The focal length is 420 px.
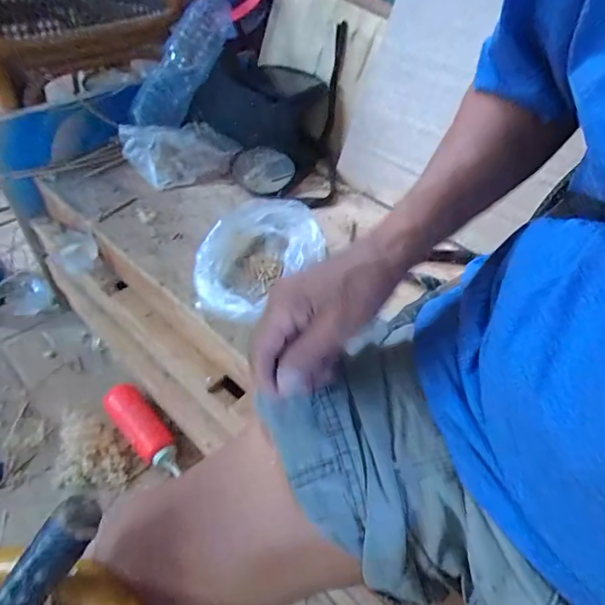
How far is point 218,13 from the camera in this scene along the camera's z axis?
2.211 ft

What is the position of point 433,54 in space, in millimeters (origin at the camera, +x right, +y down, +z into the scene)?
(181, -343, 576)

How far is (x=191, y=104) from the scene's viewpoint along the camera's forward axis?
26.47 inches

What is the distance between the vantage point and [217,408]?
1.700 feet

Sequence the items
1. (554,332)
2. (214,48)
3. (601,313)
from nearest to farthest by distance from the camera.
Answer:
(601,313) < (554,332) < (214,48)

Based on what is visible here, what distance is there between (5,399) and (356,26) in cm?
83.3

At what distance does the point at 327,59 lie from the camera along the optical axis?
0.71 meters

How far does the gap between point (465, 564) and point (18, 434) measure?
664mm

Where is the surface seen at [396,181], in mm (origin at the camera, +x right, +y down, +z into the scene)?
(144, -187, 642)

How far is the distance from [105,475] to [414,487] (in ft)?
1.68

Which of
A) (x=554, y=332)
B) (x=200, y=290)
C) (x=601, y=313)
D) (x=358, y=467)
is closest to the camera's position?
(x=601, y=313)

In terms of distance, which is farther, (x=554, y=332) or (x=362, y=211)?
(x=362, y=211)

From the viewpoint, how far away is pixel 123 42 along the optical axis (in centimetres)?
75.4

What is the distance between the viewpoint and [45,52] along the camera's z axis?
72.5cm

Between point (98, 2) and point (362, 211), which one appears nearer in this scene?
point (362, 211)

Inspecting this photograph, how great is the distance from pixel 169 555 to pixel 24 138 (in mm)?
603

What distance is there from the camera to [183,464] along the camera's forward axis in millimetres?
628

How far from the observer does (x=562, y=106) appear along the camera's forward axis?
0.28 meters

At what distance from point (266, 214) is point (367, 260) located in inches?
11.28

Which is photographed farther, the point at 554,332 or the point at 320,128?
the point at 320,128

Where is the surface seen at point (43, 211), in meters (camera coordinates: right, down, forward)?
(-0.413, -0.145, 0.663)

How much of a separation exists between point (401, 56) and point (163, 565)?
65.1 cm

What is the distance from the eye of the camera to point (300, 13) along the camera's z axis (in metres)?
0.71
